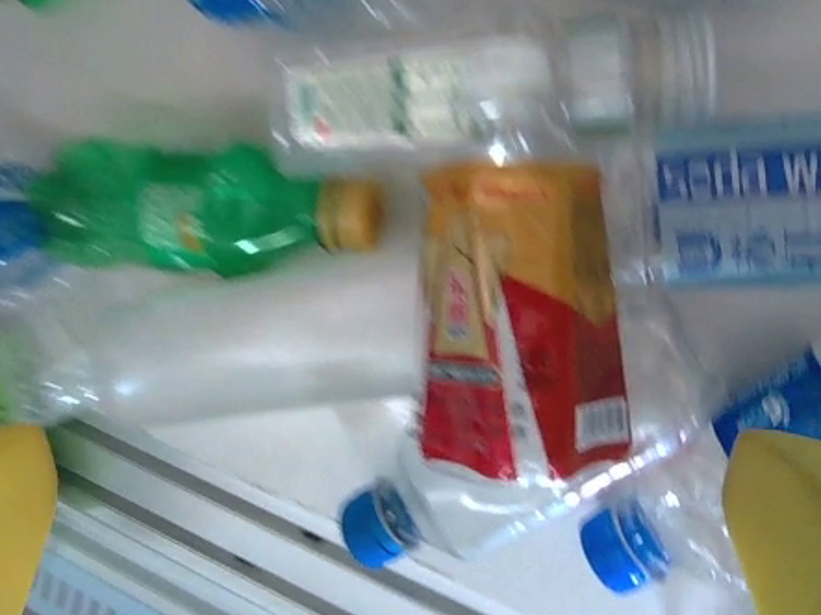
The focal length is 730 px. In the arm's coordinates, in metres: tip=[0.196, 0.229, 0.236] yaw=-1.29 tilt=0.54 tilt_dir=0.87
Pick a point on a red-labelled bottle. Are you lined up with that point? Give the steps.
Red-labelled bottle: pixel (523, 315)
Spot straight below the gripper: (520, 316)
Error right in the image: about 0.000 m
Error up in the image: about 0.000 m
Image right, in the arm's axes = (cos(yaw), sin(yaw)) = (cos(-1.29), sin(-1.29)) = (0.277, -0.961)
Image up, in the arm's axes = (-sin(yaw), cos(yaw)) = (0.961, 0.277)
Move = error right * image right + error up * image up = 0.000 * (0.277, -0.961) + 0.000 * (0.961, 0.277) = (0.000, 0.000) m
Target = tip + move = (0.196, 0.229) + (0.000, 0.000) = (0.196, 0.229) m
Length of the move = sqrt(0.000^2 + 0.000^2) = 0.000 m
Lined up (within 0.02 m)? 0.000 < 0.02, so yes
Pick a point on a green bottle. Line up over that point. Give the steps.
Green bottle: pixel (180, 204)
Spot straight below the gripper: (520, 316)
Error right in the image: about -0.146 m
Error up in the image: about 0.029 m
Image right, in the arm's axes = (cos(yaw), sin(yaw)) = (cos(-1.29), sin(-1.29)) = (0.277, -0.961)
Image up, in the arm's axes = (-sin(yaw), cos(yaw)) = (0.961, 0.277)
Move = error right * image right + error up * image up = -0.146 * (0.277, -0.961) + 0.029 * (0.961, 0.277) = (-0.013, 0.148) m
Target = tip + move = (0.196, 0.229) + (-0.013, 0.148) = (0.183, 0.377) m
Length of the move = sqrt((-0.013)^2 + 0.148^2) = 0.149 m
Lined up to begin with (within 0.02 m)? 0.149 >= 0.02, so no
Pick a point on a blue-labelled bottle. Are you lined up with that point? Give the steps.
Blue-labelled bottle: pixel (790, 213)
Spot straight below the gripper: (520, 316)
Error right in the image: about 0.077 m
Error up in the image: about 0.028 m
Image right, in the arm's axes = (cos(yaw), sin(yaw)) = (cos(-1.29), sin(-1.29)) = (0.277, -0.961)
Image up, in the arm's axes = (-sin(yaw), cos(yaw)) = (0.961, 0.277)
Move = error right * image right + error up * image up = 0.077 * (0.277, -0.961) + 0.028 * (0.961, 0.277) = (0.048, -0.066) m
Target = tip + move = (0.196, 0.229) + (0.048, -0.066) = (0.244, 0.163) m
Length of the move = sqrt(0.048^2 + (-0.066)^2) = 0.082 m
Lined up (within 0.02 m)? 0.082 >= 0.02, so no
